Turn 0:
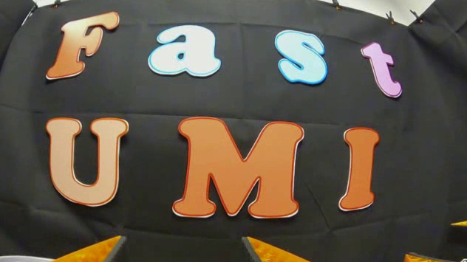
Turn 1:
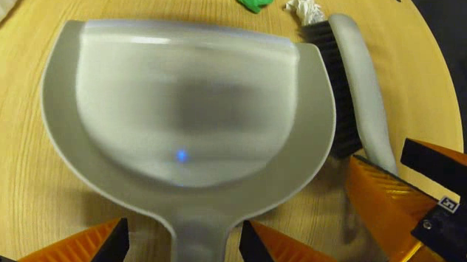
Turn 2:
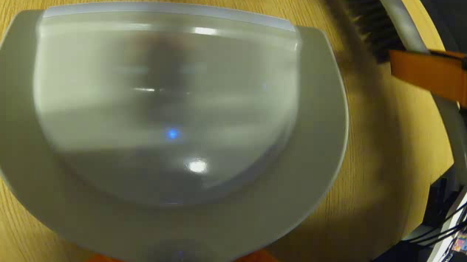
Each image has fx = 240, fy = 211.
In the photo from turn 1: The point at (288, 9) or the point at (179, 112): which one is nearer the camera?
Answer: point at (179, 112)
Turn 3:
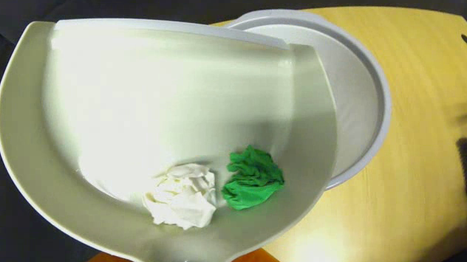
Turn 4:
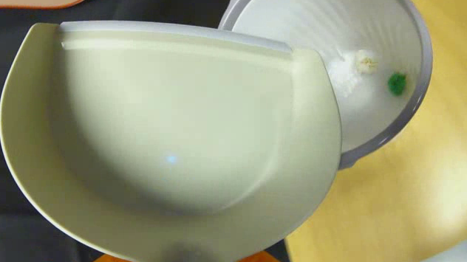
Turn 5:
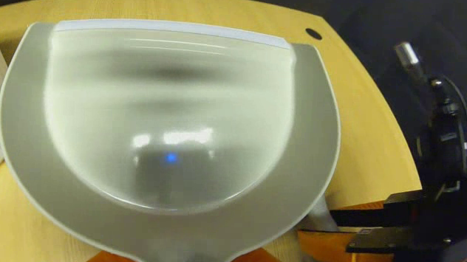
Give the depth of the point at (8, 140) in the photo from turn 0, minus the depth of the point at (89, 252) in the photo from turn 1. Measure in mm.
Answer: 343
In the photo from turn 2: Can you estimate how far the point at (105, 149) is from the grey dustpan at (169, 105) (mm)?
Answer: 52
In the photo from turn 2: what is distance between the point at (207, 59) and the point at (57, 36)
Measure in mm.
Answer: 109
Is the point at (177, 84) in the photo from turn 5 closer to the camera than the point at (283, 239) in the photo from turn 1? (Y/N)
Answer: N
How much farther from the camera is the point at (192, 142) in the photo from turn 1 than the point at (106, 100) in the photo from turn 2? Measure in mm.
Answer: 40
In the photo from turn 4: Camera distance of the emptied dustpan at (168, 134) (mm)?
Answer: 140
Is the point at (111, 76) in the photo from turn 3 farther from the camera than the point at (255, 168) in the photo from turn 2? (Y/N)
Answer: N
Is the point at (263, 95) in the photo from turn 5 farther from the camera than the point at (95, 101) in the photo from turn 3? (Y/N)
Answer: Y
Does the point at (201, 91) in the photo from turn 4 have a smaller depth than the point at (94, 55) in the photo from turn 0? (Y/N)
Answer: Y
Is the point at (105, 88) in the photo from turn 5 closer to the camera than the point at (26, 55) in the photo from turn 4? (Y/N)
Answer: N
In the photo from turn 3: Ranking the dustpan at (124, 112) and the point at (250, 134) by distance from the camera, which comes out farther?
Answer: point at (250, 134)
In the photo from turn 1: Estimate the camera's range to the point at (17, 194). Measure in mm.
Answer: 126
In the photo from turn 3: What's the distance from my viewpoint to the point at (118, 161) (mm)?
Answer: 133
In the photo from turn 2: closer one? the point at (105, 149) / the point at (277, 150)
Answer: point at (105, 149)
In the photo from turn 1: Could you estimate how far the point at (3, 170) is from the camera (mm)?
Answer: 125
